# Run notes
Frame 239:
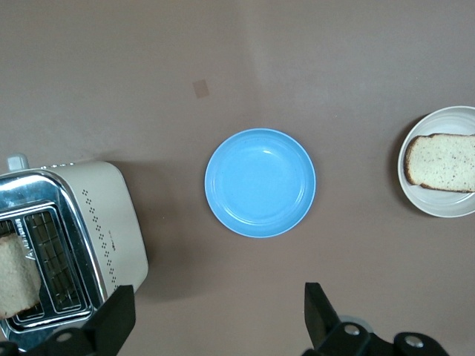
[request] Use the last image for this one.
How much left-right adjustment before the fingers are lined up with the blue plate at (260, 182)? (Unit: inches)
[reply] 1.9 inches to the right
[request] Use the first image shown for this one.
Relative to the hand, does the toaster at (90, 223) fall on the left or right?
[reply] left
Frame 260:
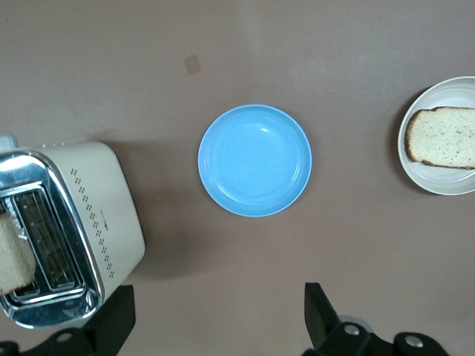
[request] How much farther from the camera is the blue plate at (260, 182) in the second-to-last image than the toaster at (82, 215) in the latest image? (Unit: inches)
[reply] 5.7 inches
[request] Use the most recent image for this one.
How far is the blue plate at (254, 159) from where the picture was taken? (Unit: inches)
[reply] 20.4 inches
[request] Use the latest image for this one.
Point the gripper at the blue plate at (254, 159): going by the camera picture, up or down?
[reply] up
